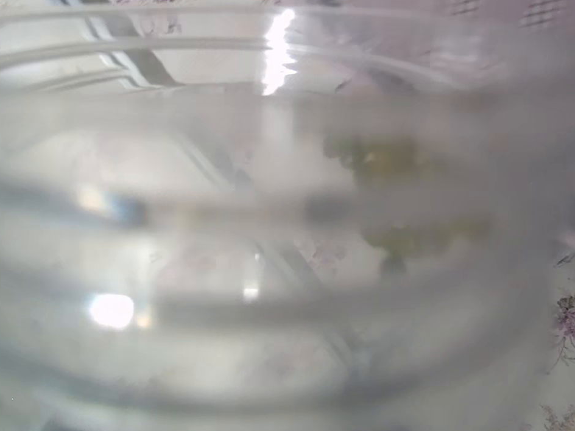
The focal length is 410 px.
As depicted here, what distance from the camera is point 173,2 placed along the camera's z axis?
52.9 centimetres

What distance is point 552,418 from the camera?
561mm

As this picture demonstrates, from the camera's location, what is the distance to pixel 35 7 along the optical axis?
0.489 metres

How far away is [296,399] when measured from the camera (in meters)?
0.158

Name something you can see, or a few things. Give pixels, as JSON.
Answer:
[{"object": "jar", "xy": [220, 263]}]

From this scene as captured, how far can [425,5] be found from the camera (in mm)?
142

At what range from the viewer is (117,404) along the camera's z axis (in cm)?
14.8

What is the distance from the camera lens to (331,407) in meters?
0.221
